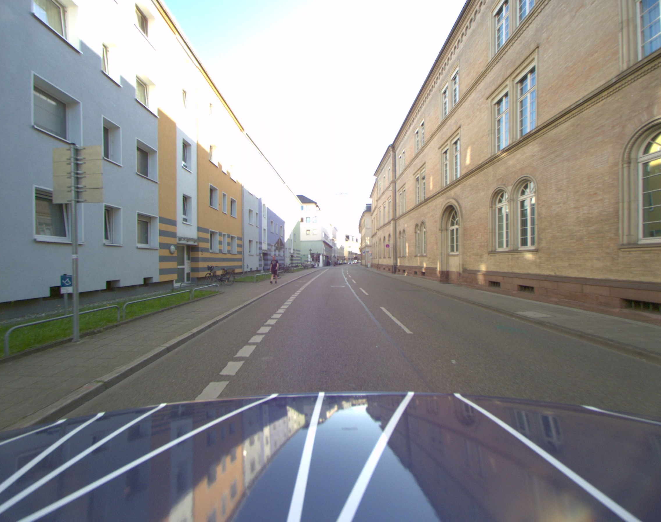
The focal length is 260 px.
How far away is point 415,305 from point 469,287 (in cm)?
542

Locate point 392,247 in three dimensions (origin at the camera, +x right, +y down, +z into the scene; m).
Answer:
(6.76, -1.48, 29.29)

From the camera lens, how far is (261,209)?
26.5 m

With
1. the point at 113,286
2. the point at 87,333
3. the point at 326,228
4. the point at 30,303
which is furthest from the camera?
the point at 326,228

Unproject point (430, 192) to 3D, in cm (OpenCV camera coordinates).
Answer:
(711, -490, 1910)

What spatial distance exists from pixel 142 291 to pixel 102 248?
2.60m

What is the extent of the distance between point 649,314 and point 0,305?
1457 cm

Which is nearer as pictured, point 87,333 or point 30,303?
point 87,333

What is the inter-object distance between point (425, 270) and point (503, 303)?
33.4 feet

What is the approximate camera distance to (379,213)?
38145 millimetres

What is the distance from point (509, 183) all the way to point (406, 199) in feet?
48.3

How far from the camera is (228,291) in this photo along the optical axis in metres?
13.0

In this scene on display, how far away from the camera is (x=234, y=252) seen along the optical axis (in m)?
20.1

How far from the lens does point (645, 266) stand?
20.5 feet

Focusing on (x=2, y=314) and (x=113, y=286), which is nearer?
(x=2, y=314)

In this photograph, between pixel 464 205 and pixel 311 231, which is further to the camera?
pixel 311 231

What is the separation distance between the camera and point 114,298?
346 inches

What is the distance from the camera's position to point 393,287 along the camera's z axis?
52.1 ft

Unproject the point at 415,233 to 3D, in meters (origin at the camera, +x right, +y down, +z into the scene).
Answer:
(7.15, -2.31, 22.67)

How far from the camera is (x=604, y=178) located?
7.13m

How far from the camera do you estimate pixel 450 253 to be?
17.2 m

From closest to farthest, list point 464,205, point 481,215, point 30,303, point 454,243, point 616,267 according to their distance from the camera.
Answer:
point 30,303
point 616,267
point 481,215
point 464,205
point 454,243

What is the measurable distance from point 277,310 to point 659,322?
30.5ft
